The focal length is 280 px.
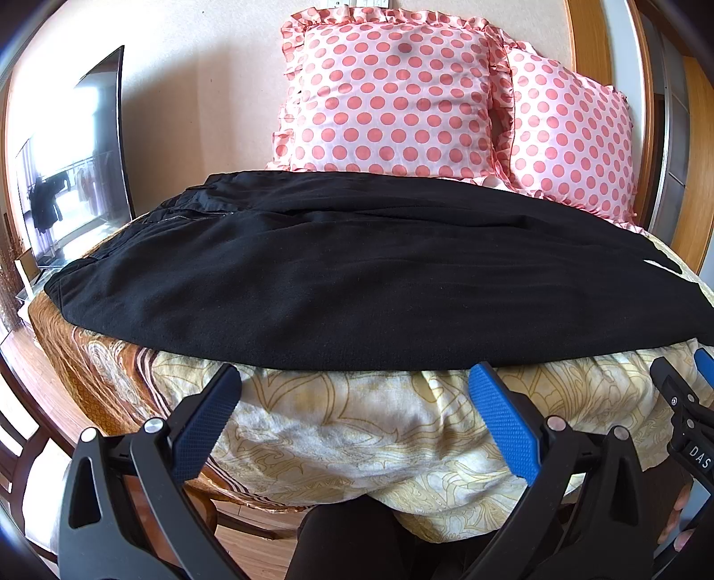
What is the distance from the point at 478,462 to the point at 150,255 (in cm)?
28.3

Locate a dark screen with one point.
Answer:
(76,170)

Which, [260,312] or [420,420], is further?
[260,312]

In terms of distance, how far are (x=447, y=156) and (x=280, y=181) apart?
0.312 meters

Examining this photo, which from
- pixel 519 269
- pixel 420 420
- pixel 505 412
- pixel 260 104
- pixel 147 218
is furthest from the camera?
pixel 260 104

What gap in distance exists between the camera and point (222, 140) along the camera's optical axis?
60.6cm

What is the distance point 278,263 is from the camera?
18.7 cm

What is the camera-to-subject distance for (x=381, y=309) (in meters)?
0.147

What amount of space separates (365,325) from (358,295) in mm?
28

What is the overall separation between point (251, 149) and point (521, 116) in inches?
26.31

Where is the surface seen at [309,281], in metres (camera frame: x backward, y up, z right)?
(-0.167, 0.006, -0.029)

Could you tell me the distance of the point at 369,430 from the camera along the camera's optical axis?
0.330ft

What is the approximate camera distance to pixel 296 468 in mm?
117

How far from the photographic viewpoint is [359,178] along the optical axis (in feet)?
1.314

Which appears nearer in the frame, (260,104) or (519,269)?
(519,269)

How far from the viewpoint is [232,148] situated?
0.618 metres

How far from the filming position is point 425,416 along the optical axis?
9.9 cm

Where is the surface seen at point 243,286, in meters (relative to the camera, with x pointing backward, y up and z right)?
(-0.162, 0.003, -0.071)
